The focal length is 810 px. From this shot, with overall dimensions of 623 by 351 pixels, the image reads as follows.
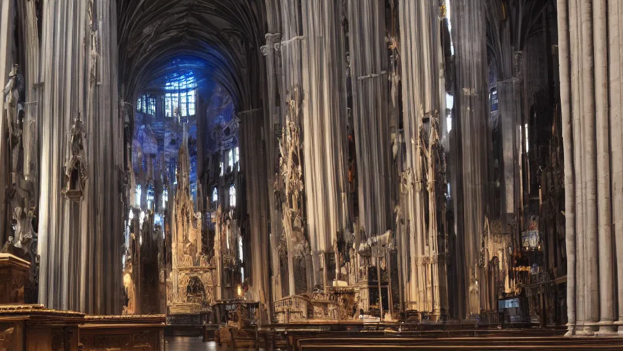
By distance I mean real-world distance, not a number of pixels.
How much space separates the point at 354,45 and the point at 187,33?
2377cm

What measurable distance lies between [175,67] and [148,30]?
774cm

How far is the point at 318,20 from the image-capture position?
2682cm

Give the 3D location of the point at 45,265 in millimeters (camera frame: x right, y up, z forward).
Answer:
(-5988, -2018, 18118)

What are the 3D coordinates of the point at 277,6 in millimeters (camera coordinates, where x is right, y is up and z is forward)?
(-1481, 7417, 35476)

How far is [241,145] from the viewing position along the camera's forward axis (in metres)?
45.3

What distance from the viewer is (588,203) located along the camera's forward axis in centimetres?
964

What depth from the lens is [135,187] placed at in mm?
52771

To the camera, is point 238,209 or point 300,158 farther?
point 238,209

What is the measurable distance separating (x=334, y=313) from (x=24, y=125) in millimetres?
10327

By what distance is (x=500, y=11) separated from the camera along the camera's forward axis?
32.8 metres

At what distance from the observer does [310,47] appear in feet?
87.8

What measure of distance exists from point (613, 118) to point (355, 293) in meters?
12.7

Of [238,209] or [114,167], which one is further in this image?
[238,209]

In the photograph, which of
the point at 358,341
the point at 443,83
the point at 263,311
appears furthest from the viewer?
the point at 263,311

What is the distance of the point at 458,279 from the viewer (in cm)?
2266

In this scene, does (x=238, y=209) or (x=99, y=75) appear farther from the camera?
(x=238, y=209)

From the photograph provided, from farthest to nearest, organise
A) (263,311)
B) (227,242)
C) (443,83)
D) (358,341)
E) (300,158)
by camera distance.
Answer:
(227,242)
(263,311)
(300,158)
(443,83)
(358,341)

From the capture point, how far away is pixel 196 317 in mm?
41580

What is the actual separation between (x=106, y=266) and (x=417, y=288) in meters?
9.96

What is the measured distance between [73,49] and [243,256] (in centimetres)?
2789

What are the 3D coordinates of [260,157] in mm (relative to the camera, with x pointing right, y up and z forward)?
(-2716, 957, 42968)

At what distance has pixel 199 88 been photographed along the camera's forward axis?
56157mm
